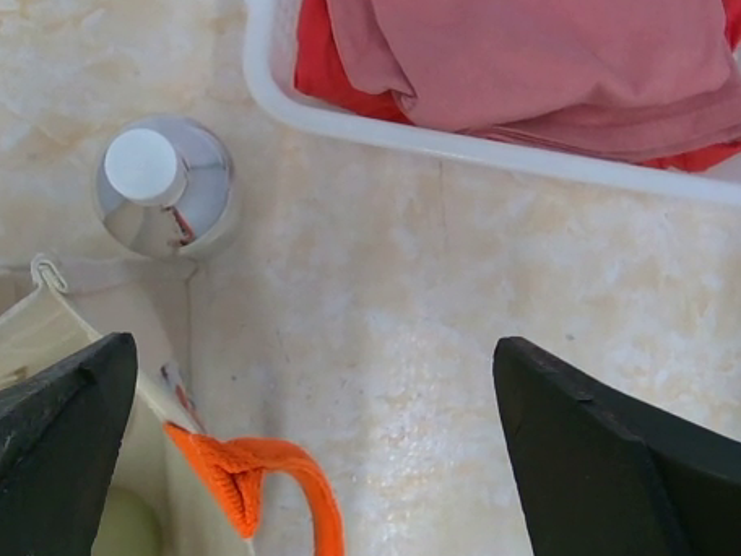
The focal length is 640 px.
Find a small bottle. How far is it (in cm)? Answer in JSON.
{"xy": [166, 195], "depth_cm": 27.6}
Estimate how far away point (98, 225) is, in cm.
42.6
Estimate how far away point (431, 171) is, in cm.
44.7
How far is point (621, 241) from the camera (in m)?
0.46
